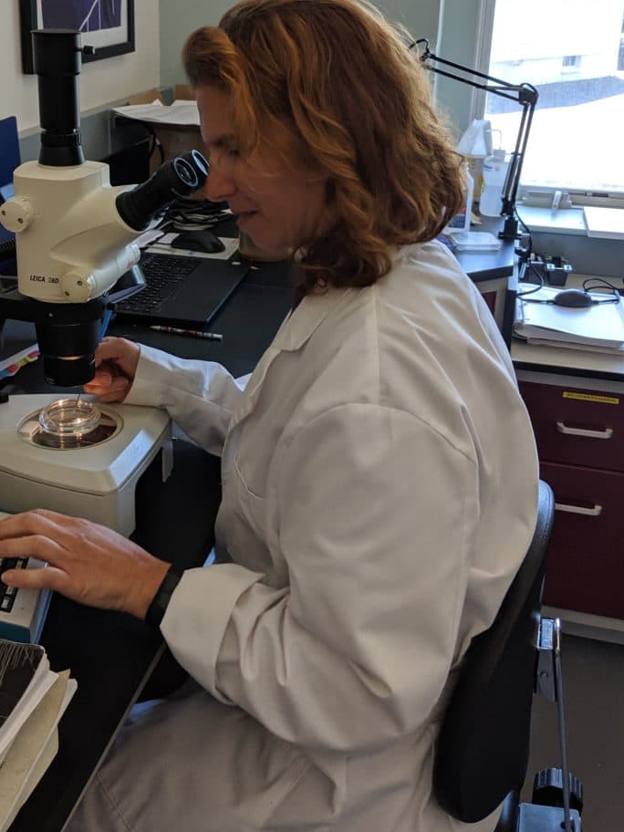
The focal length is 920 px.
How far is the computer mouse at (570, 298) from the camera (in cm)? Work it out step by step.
Opposite edges: (552, 299), (593, 299)
Actual span ≈ 10.4 cm
Span in pixels = 593 - 552 = 41 px
Distance = focal length · actual span / span in pixels = 920 · 10.4 / 41 = 233.4 cm
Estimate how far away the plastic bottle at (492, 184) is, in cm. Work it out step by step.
Opposite edges: (499, 150), (488, 218)
Actual span ≈ 19.4 cm
Span in pixels = √((499 - 488)² + (218 - 150)²) = 69 px
Distance = focal length · actual span / span in pixels = 920 · 19.4 / 69 = 258.7 cm
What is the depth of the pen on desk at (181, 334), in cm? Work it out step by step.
Opposite edges: (149, 328), (222, 339)
Actual span ≈ 13.4 cm
Span in pixels = √((222 - 149)² + (339 - 328)²) = 74 px
Distance = focal length · actual span / span in pixels = 920 · 13.4 / 74 = 166.6 cm
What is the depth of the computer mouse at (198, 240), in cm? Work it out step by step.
Opposite edges: (171, 242), (223, 243)
Actual span ≈ 12.1 cm
Span in pixels = √((223 - 171)² + (243 - 242)²) = 52 px
Distance = focal length · actual span / span in pixels = 920 · 12.1 / 52 = 214.1 cm
